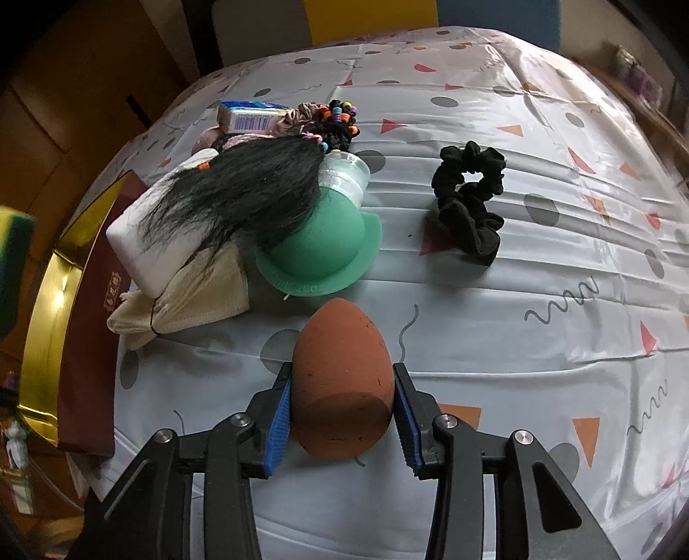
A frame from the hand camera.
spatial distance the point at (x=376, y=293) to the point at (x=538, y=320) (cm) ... 9.6
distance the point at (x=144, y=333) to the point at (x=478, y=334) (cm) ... 20.2
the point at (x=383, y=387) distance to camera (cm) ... 9.5
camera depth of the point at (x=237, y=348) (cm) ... 14.5
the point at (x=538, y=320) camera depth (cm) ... 12.0
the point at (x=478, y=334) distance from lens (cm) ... 12.5
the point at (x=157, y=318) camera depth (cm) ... 13.5
